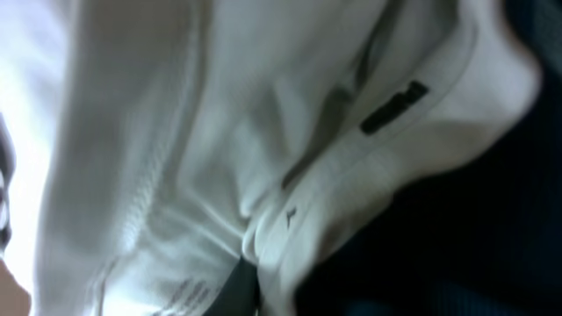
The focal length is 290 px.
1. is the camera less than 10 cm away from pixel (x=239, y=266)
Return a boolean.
true
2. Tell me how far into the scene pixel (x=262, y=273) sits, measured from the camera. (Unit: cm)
Close to 7.6 cm.
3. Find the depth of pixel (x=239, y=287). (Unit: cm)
Depth: 6.6 cm.
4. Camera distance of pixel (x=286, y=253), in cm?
The camera is 7.8 cm from pixel (x=286, y=253).
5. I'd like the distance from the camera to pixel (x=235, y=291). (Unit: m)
0.064 m or so.
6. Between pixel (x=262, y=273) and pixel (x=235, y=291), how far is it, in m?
It comes to 0.013 m.
